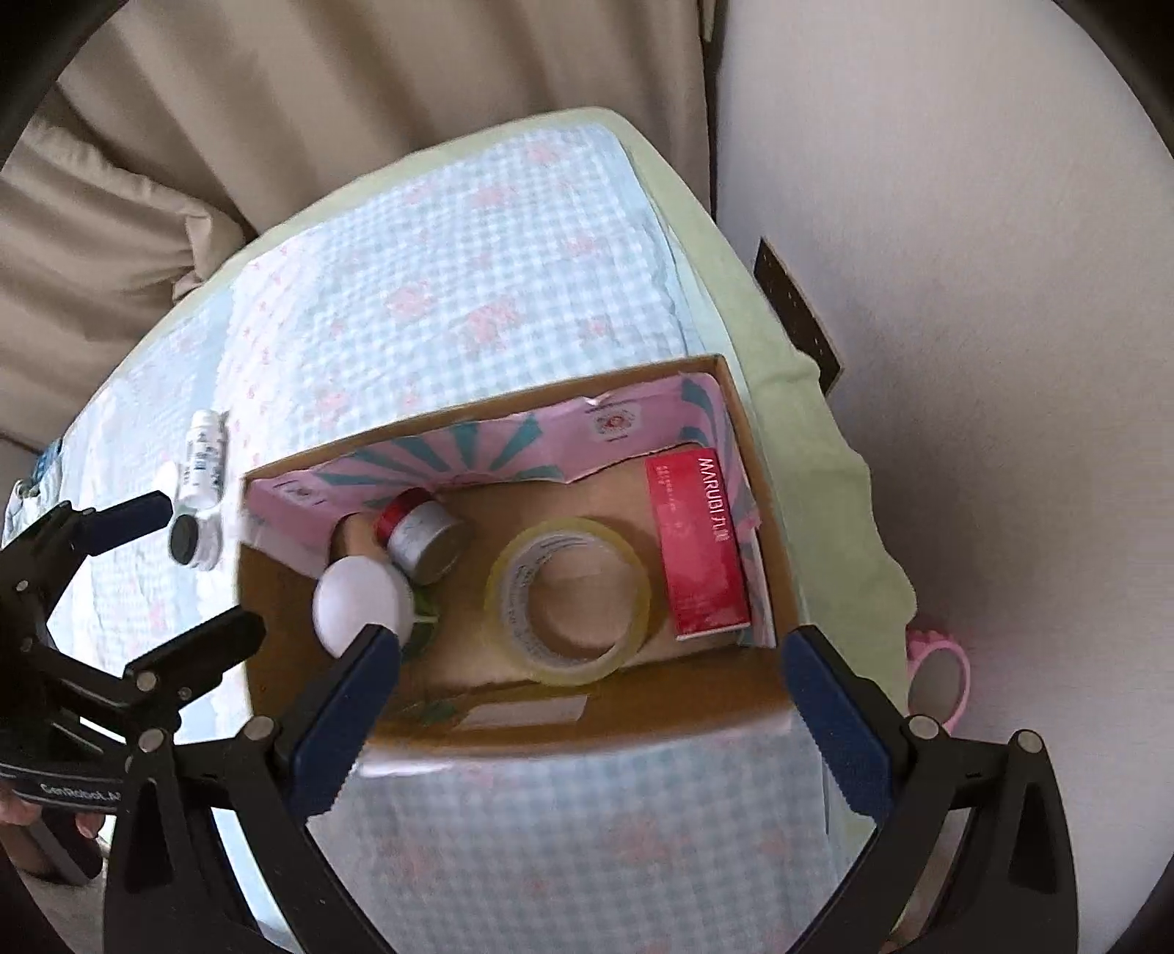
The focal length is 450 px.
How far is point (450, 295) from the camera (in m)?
0.368
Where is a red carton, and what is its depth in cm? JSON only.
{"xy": [698, 548], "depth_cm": 23.5}
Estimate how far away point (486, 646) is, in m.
0.281
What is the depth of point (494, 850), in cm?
23.7
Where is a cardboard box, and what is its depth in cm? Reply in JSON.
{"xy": [458, 700], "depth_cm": 25.3}
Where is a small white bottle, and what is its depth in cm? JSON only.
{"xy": [202, 481], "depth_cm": 34.3}
